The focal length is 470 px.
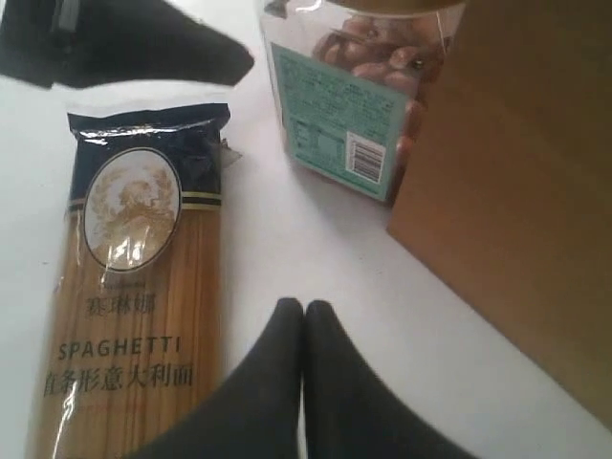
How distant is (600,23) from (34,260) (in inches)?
11.45

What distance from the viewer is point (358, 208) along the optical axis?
28.1 centimetres

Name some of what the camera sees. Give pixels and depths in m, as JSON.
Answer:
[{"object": "packet", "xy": [133, 286], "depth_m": 0.239}]

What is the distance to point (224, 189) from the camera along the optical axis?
0.956 ft

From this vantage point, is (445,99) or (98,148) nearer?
(445,99)

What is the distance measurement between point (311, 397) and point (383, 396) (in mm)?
18

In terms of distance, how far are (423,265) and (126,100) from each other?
22.5 cm

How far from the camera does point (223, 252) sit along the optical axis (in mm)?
273

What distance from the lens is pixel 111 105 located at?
0.293 metres

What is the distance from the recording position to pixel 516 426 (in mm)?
228

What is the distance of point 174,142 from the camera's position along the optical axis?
27.7cm

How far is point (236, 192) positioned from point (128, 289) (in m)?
0.086

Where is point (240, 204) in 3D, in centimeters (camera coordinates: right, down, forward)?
(-3.9, -0.3, 28.6)

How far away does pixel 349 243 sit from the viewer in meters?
0.272

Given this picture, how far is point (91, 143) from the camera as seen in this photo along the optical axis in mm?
279

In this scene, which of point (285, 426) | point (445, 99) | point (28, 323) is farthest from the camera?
point (28, 323)

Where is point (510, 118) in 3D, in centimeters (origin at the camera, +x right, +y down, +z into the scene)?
(5.8, -2.6, 13.4)

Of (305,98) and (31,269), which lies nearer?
(305,98)
